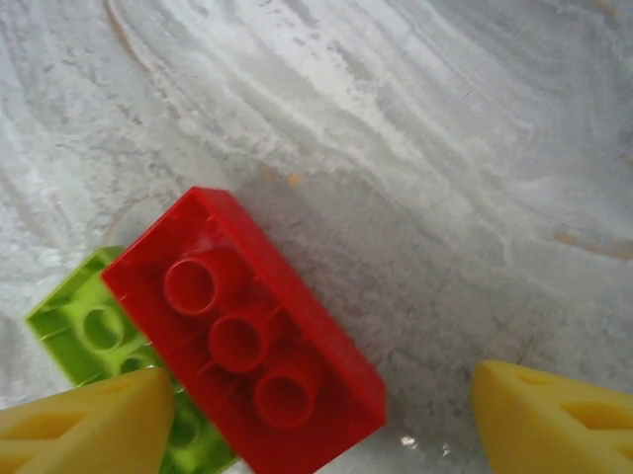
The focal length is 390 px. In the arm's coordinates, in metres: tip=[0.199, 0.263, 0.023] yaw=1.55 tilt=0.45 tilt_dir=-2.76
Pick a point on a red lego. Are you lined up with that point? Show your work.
Red lego: at (247, 326)
Going straight down, the gripper lands at: (322, 383)
Gap right in the image ≈ -0.015 m
Gap up in the image ≈ 0.016 m
Image right, in the arm's axes = (cos(yaw), sin(yaw)) = (cos(1.55), sin(1.55)) = (0.021, 1.000)
Image up, in the arm's axes = (-sin(yaw), cos(yaw)) = (-1.000, 0.021)
Move = gap right × image right + gap up × image up = -0.015 × (0.021, 1.000) + 0.016 × (-1.000, 0.021) = (-0.016, -0.015) m
New position = tip + move = (0.199, 0.263) + (-0.016, -0.015) = (0.183, 0.248) m
Length of the move = √((-0.016)² + (-0.015)²) = 0.022 m
Lined up (within 0.02 m)? 0.022 ≥ 0.02, so no
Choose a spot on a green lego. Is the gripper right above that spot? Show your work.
Green lego: at (74, 331)
Going straight down, the gripper lands at: (322, 383)
Gap right in the image ≈ -0.070 m
Gap up in the image ≈ 0.010 m
Image right, in the arm's axes = (cos(yaw), sin(yaw)) = (cos(1.55), sin(1.55)) = (0.021, 1.000)
Image up, in the arm's axes = (-sin(yaw), cos(yaw)) = (-1.000, 0.021)
Move = gap right × image right + gap up × image up = -0.070 × (0.021, 1.000) + 0.010 × (-1.000, 0.021) = (-0.011, -0.070) m
New position = tip + move = (0.199, 0.263) + (-0.011, -0.070) = (0.188, 0.193) m
Length of the move = √((-0.011)² + (-0.070)²) = 0.071 m
Lined up (within 0.02 m)? 0.071 ≥ 0.02, so no
